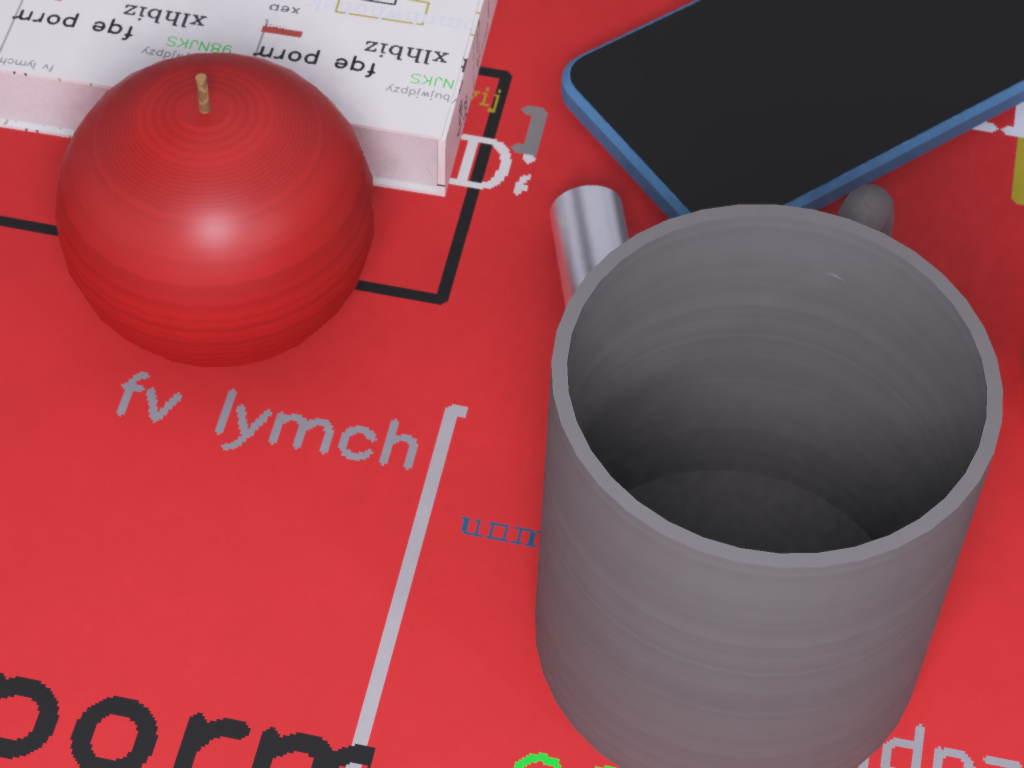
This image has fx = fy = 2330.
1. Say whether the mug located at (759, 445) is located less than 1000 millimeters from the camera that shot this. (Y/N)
Y
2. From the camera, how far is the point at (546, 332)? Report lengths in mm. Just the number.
571
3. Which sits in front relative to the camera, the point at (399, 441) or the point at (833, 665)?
point at (833, 665)
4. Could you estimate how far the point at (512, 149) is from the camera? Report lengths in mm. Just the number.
607
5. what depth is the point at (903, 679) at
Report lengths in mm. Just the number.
483
